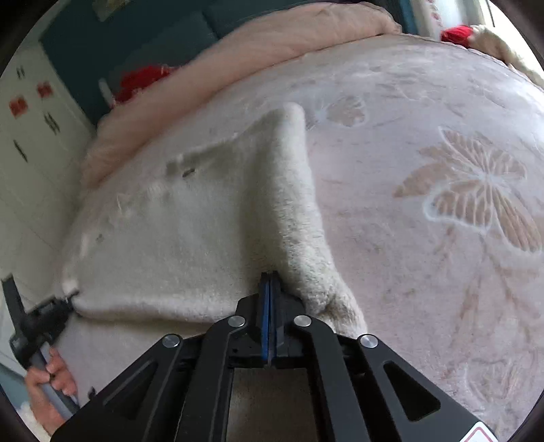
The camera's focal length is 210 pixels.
<question>Is the spot at pixel column 236, row 350 at less than 5 inches from the camera?</question>
<answer>Yes</answer>
<question>Is the spot at pixel column 174, row 180 at less than 20 inches from the camera?</question>
<answer>Yes</answer>
<question>Is the spot at pixel column 242, row 405 at less than 6 inches from the camera?</question>
<answer>Yes</answer>
<question>Is the spot at pixel column 257, row 334 at less than 7 inches from the camera?</question>
<answer>Yes</answer>
<question>Is the spot at pixel column 245, row 261 at less than 2 inches from the camera?</question>
<answer>No</answer>
<question>Is the spot at pixel column 421, row 192 at less than 7.1 inches from the camera?</question>
<answer>Yes</answer>
<question>Estimate the camera's range to the spot at pixel column 268, row 153. Answer in a sentence.</question>
<answer>The depth of the spot at pixel column 268, row 153 is 6.2 inches.</answer>
<question>The spot at pixel column 236, row 350 from the spot at pixel column 257, row 334, distance? Answer in a sentence.</question>
<answer>The segment joining the spot at pixel column 236, row 350 and the spot at pixel column 257, row 334 has a length of 0.4 inches.</answer>
